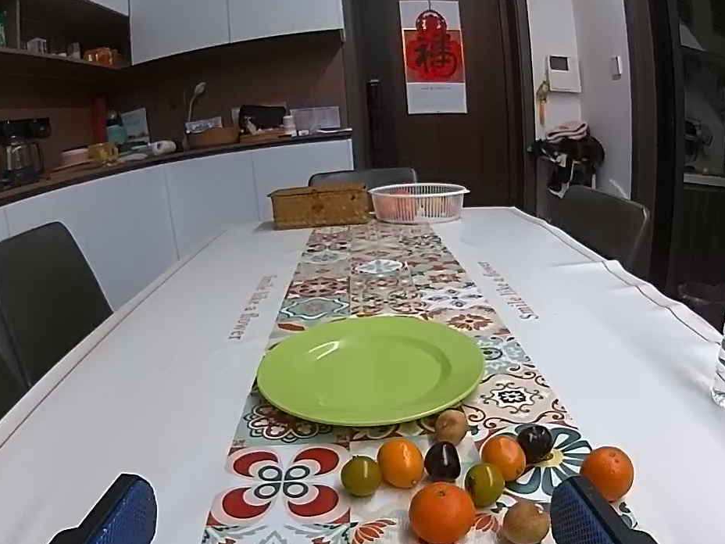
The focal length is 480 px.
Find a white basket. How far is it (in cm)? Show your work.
Location: (399, 204)
Opposite edges: (372, 205), (462, 201)
Apparent span = sqrt((462 - 372)^2 + (205 - 201)^2) = 90 px
Actual span ≈ 23.5 cm
Distance = focal length * actual span / apparent span = 480 * 23.5 / 90 = 125.3 cm
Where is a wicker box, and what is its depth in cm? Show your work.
Location: (334, 204)
Opposite edges: (273, 209), (369, 202)
Apparent span = sqrt((369 - 273)^2 + (209 - 202)^2) = 96 px
Actual span ≈ 25.2 cm
Distance = focal length * actual span / apparent span = 480 * 25.2 / 96 = 126.0 cm
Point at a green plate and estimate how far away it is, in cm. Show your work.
Location: (378, 370)
Opposite edges: (257, 377), (483, 365)
Apparent span = sqrt((483 - 257)^2 + (377 - 365)^2) = 226 px
Actual span ≈ 21.4 cm
Distance = focal length * actual span / apparent span = 480 * 21.4 / 226 = 45.5 cm
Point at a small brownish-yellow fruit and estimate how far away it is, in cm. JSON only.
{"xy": [525, 521], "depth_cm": 25.6}
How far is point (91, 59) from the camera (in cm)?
172.2
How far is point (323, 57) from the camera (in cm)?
209.3
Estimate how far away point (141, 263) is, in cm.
179.2
